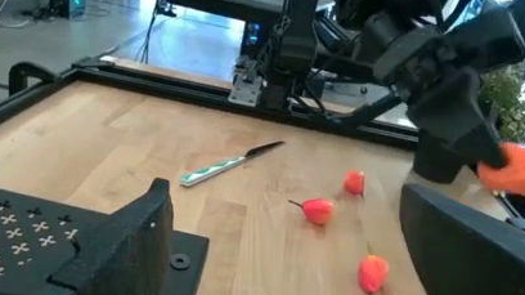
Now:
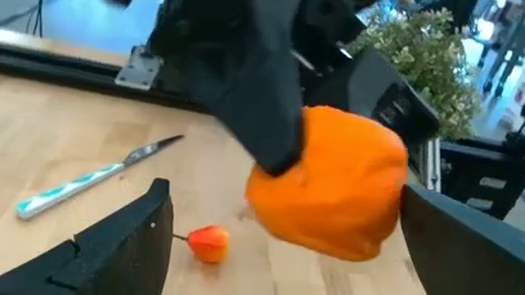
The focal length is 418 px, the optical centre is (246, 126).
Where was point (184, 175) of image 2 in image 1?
[290, 169]
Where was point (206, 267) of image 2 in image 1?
[316, 227]
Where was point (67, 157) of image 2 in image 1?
[203, 151]
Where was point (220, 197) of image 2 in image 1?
[319, 185]
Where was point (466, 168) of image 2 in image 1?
out of view
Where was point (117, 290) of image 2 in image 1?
on the gripper
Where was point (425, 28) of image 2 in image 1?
hidden
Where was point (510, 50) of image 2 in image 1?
out of view
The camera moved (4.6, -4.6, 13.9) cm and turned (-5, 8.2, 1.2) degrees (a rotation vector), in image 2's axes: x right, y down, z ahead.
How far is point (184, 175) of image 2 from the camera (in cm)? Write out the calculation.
Same point in image 1: (290, 169)
Lens distortion: small
Without the rotation = (290, 169) rotated by (5, -8.2, -1.2) degrees = (230, 132)
Shift in x = 230 - 184 = 46 px
Pixels from centre = 230 - 246 = -16 px
Depth = (focal length * move right - pixels from centre * move ahead) / shift = (418 * 4.6 - (-16) * 13.9) / 46 = (1922.8 - (-222.4)) / 46 = 2145.2 / 46 = 46.6 cm
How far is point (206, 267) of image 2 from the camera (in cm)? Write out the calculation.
Same point in image 1: (316, 227)
Lens distortion: small
Without the rotation = (316, 227) rotated by (5, -8.2, -1.2) degrees = (256, 187)
Shift in y = 187 - 267 = -80 px
Pixels from centre = 187 - 126 = 61 px
Depth = (focal length * move down - pixels from centre * move ahead) / shift = (418 * (-4.6) - 61 * 13.9) / (-80) = (-1922.8 - 847.9) / (-80) = -2770.7 / (-80) = 34.6 cm
